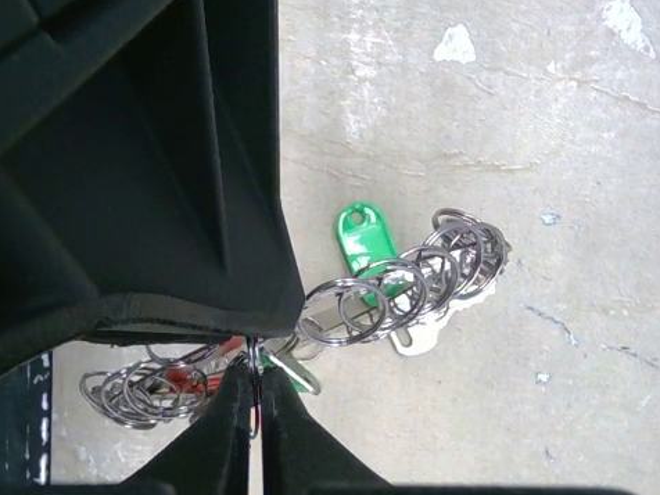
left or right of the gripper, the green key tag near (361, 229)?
Right, that's it.
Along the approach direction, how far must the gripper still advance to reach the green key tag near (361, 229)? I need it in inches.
4.6in in the pointing direction.
